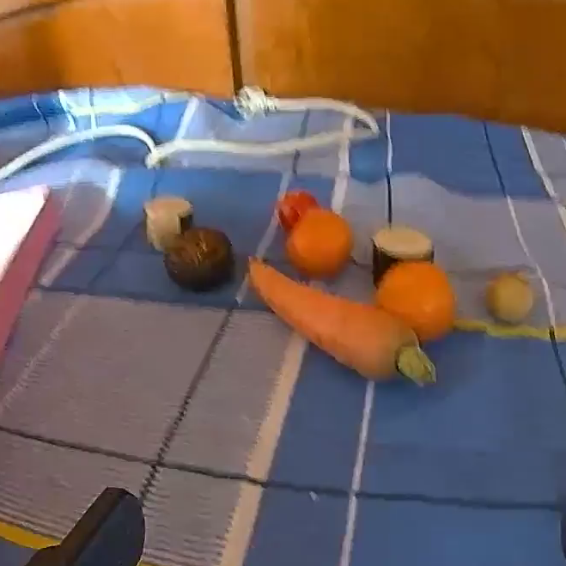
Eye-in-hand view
If the carrot and the dark round fruit near (197, 258) traded places, would the carrot end up to the left or right of the dark round fruit near (197, 258)? Left.
Sorting the dark round fruit near (197, 258) and the carrot by pixel x in descending order, which comes first, the dark round fruit near (197, 258) or the carrot? The carrot.
If the photo is revealed on screen with an upward wipe, which of the carrot or the red tomato near (293, 203) shows up first? The carrot.
